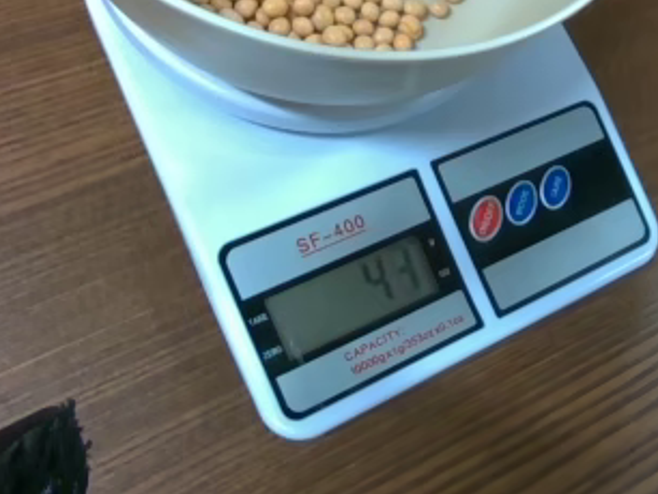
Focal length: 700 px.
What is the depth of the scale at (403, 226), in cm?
24.1
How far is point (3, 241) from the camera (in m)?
0.210
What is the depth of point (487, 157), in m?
0.236
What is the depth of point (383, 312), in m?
0.216
